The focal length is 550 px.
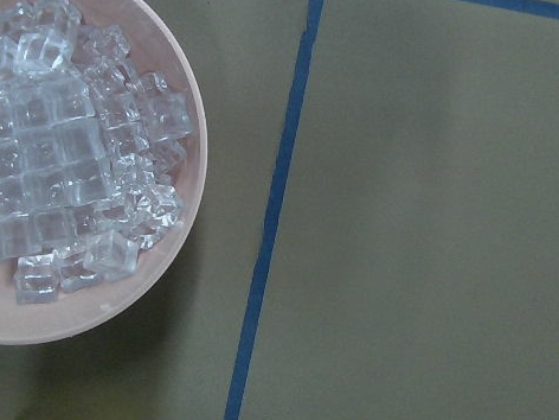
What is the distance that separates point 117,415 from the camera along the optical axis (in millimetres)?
378

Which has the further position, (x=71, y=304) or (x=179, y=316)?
(x=179, y=316)

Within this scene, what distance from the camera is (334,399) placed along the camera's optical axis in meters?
0.383

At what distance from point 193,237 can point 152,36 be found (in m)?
0.142

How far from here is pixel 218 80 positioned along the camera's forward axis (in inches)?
14.47

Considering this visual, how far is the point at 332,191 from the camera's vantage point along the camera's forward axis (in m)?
0.375

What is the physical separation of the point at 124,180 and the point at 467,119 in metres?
0.229

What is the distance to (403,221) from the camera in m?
0.378

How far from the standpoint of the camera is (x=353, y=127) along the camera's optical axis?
373 mm

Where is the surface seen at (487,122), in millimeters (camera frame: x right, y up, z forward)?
(140, 59, 376)

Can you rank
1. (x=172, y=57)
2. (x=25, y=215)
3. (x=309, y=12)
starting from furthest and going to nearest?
(x=309, y=12) > (x=25, y=215) > (x=172, y=57)

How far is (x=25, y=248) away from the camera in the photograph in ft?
1.037

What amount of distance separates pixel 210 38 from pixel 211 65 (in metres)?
0.019

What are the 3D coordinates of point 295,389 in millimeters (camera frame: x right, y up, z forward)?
(11, -123, 382)

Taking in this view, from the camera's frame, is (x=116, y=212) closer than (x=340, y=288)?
Yes

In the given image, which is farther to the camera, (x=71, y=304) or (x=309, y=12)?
(x=309, y=12)

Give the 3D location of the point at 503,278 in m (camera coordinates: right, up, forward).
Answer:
(0.151, -0.046, 0.383)

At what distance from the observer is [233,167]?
372 mm

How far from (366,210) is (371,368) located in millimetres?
107

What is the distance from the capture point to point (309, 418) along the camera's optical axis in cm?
38.4

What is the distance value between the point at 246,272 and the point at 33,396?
0.562ft

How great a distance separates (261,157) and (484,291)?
17.6 centimetres

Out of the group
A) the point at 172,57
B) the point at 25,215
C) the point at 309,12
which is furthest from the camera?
the point at 309,12
